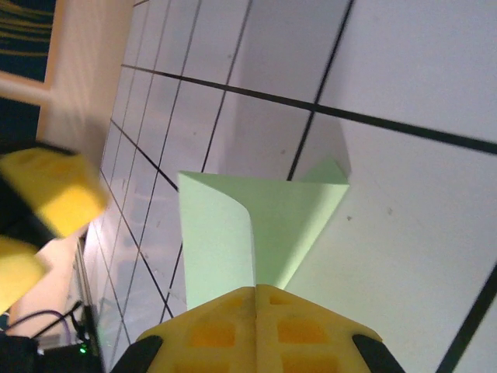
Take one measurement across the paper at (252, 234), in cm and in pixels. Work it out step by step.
Real span ≈ 7.0 cm
Edge pixels: (183, 240), (321, 230)
Span in pixels = √((321 - 183)² + (240 - 230)²) = 138 px
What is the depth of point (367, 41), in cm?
13.9
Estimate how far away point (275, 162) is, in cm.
18.2
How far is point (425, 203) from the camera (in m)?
0.112
